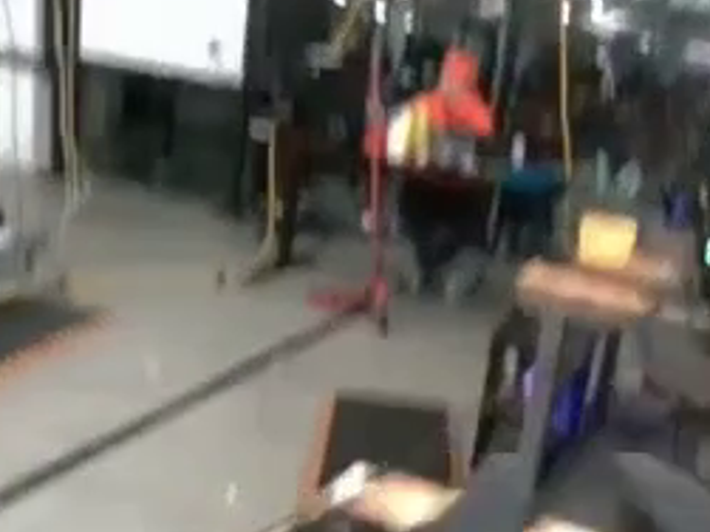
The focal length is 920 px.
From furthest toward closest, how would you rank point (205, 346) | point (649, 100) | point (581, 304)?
point (649, 100), point (205, 346), point (581, 304)

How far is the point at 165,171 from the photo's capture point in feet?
19.354

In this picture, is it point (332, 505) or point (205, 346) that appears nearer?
point (332, 505)

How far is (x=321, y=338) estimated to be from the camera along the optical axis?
13.065 feet

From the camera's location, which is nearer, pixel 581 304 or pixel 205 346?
pixel 581 304

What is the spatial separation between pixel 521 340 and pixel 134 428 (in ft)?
4.106

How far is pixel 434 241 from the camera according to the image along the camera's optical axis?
5149 millimetres

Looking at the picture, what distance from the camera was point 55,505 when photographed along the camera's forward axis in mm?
2445

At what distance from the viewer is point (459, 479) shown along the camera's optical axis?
2.784m

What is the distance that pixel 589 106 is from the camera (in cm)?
488.8

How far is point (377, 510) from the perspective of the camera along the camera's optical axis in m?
0.900

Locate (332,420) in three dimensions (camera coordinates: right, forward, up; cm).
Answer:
(-6.9, 313.0, -52.7)

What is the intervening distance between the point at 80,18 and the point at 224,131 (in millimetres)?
1043

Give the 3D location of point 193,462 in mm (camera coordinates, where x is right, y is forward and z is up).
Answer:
(-465, 2747, -582)

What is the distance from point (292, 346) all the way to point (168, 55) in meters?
2.499

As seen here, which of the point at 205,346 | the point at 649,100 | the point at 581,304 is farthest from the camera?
the point at 649,100

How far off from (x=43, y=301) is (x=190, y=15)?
2.203 m

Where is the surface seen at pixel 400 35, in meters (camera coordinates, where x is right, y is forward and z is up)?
(0.267, 5.143, 1.258)

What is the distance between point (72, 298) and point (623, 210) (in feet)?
8.048

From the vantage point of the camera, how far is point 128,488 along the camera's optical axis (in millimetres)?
2562

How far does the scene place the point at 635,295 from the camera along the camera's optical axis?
2.137 metres

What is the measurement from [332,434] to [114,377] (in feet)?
2.729
